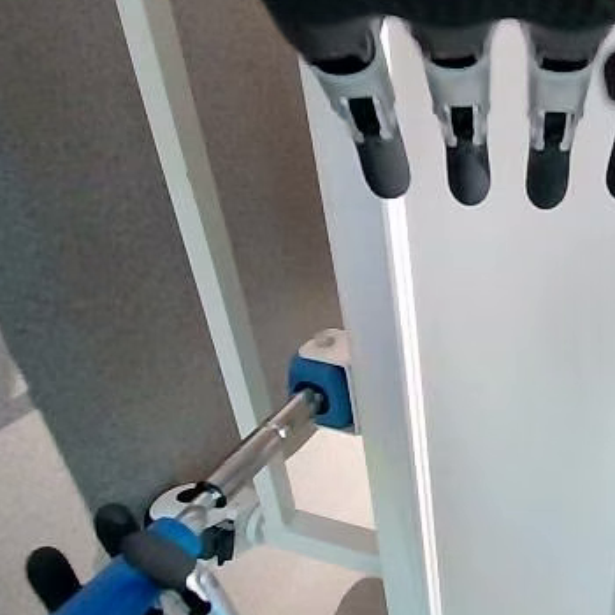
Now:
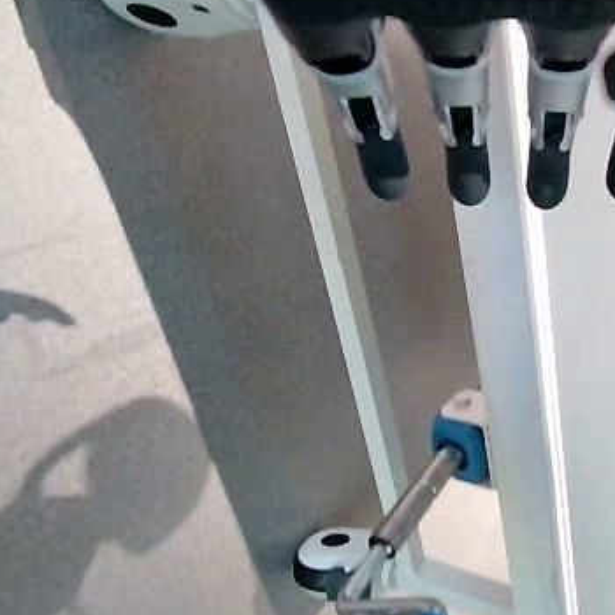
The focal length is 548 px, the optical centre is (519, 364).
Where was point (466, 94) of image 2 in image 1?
on the gripper
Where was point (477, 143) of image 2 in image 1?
on the gripper
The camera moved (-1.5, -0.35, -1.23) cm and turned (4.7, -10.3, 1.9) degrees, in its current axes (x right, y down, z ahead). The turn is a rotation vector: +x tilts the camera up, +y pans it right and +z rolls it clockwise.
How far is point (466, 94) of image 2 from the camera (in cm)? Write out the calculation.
Same point in image 1: it moves with the camera, so can't triangulate
Estimated depth ~ 15.4 cm
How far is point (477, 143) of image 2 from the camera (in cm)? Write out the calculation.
Same point in image 1: it moves with the camera, so can't triangulate
Estimated depth ~ 16.2 cm
